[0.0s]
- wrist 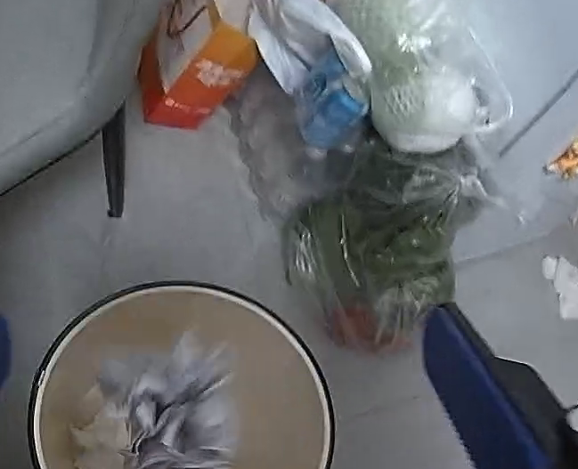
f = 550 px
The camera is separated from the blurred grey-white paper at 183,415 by 595 mm.
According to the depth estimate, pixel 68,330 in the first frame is 400 mm from the camera.
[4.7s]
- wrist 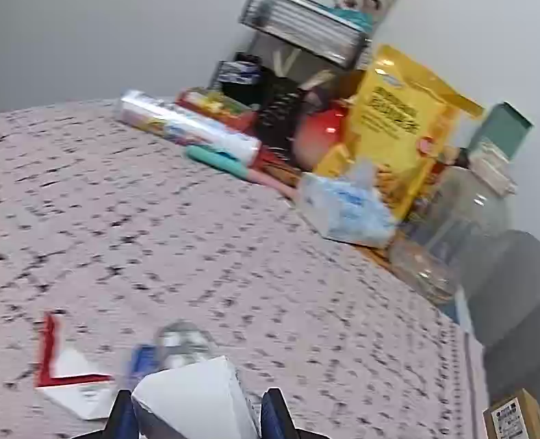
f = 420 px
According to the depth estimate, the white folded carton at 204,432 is 95 mm from the camera.
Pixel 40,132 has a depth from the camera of 435 mm.
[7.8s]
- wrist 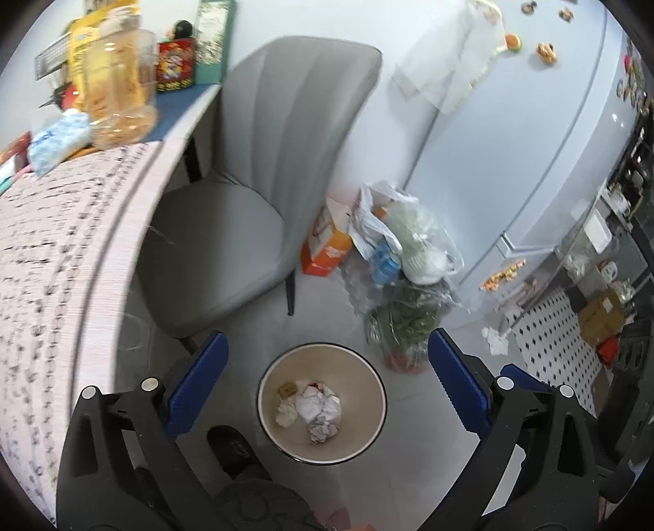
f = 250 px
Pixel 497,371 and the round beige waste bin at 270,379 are 1143 mm apart.
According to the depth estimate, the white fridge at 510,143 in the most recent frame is 494 mm from the camera.
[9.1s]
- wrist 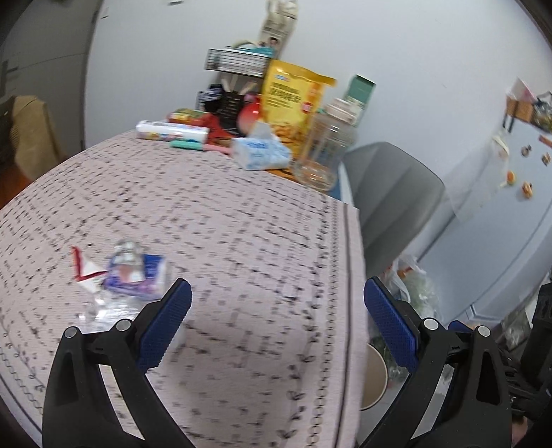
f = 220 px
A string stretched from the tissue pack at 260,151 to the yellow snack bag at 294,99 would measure 246 mm.
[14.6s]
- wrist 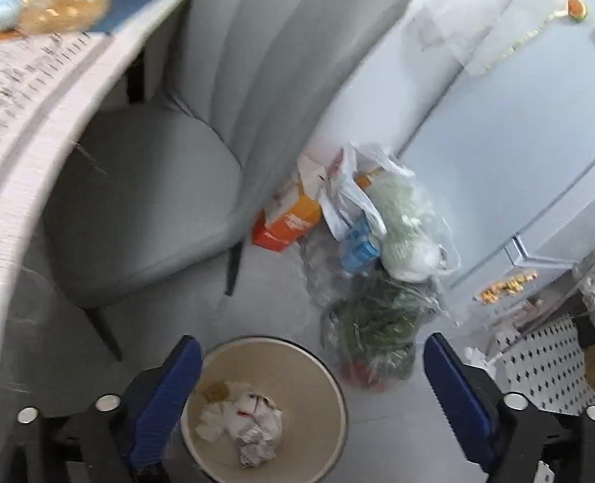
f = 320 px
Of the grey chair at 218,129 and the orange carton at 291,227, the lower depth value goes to the grey chair.
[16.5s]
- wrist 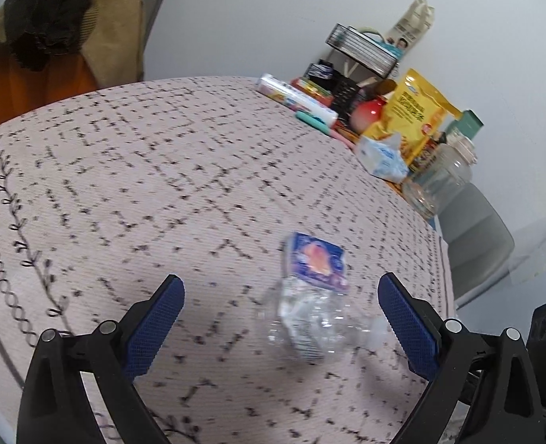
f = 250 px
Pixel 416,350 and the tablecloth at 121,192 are 238 mm apart.
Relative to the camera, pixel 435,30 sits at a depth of 568 mm.
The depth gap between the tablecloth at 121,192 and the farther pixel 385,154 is 295 mm.
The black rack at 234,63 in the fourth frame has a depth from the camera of 659 mm.
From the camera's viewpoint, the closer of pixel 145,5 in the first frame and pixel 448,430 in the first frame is pixel 145,5 in the first frame.
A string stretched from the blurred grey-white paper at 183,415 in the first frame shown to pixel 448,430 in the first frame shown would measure 588 mm.
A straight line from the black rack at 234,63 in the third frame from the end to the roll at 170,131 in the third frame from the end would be 431 mm long.
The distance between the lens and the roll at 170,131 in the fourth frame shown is 478 mm.
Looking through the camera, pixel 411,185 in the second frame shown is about 729 mm away.
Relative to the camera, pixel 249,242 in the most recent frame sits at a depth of 233 mm.
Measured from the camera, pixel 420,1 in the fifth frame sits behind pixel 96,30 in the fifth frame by 362 mm.
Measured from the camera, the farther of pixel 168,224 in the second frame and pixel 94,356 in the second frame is pixel 168,224 in the second frame.
